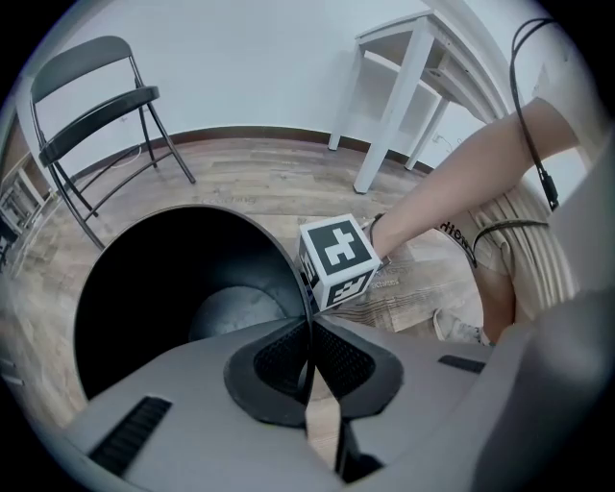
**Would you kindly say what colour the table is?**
The table is white.

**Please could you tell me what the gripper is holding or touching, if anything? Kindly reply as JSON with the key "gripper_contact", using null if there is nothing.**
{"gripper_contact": "rim of a black round bin"}

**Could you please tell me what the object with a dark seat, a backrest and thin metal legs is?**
It is a folding chair.

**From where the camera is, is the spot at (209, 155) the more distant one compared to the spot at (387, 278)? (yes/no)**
yes

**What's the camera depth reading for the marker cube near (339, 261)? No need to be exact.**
That's 13 centimeters.

